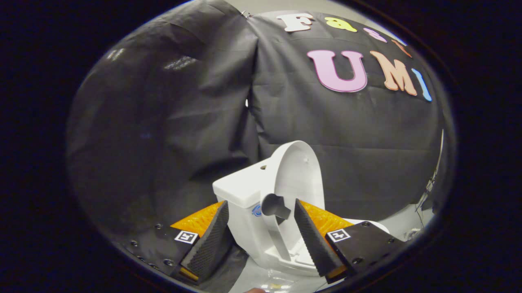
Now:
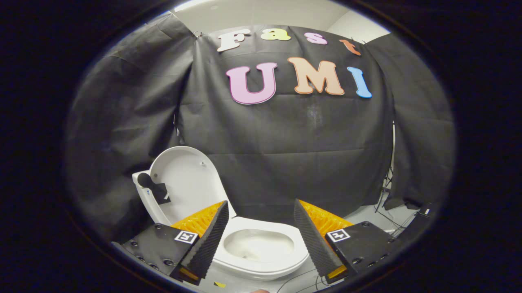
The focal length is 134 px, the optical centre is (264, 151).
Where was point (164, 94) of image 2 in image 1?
[237, 70]
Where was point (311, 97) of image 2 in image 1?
[396, 94]
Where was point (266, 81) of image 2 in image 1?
[356, 70]
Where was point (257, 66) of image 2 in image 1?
[342, 52]
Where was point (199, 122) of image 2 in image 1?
[280, 106]
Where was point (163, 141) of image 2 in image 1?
[240, 129]
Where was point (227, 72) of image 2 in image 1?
[308, 53]
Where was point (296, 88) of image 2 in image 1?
[385, 83]
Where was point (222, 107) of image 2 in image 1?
[309, 91]
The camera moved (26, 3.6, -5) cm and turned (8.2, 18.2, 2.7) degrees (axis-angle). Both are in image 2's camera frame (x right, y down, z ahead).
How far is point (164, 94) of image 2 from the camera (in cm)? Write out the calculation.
Same point in image 1: (237, 70)
Lens distortion: too large to triangulate
Depth ≈ 52.4 cm
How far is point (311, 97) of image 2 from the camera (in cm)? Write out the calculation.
Same point in image 1: (396, 94)
Lens distortion: too large to triangulate
Depth ≈ 64.3 cm
